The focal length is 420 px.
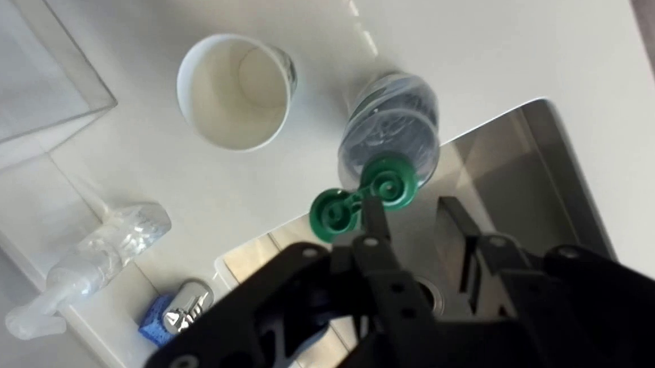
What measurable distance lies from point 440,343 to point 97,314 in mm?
470

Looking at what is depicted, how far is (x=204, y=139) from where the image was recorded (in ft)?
1.082

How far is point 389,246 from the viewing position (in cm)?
12.5

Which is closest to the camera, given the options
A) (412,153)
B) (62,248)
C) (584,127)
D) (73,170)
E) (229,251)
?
(412,153)

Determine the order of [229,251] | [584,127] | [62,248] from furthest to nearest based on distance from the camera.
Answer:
[229,251], [62,248], [584,127]

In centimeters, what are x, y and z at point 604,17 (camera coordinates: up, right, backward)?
(14.8, 24.6, -36.7)

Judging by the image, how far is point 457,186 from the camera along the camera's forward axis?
61.9cm

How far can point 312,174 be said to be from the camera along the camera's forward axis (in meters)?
0.456

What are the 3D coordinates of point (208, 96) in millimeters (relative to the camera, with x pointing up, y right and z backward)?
(76, -103, -361)

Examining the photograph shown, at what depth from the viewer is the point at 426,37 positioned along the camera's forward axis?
391 millimetres

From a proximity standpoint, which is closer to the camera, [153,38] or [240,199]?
[153,38]

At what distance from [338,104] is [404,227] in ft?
0.990

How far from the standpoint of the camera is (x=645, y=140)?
400 millimetres

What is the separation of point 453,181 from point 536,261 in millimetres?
509

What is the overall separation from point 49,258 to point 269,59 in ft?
1.005

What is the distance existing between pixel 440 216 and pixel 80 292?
35.8 centimetres

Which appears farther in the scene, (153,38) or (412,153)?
(153,38)

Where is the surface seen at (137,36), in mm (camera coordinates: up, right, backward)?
(149, -192, -424)

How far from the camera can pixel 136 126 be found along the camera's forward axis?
459mm

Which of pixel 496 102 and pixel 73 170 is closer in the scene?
pixel 496 102

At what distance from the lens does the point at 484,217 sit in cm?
63.1

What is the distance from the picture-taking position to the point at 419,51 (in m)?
0.396

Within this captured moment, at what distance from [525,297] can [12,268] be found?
0.476m
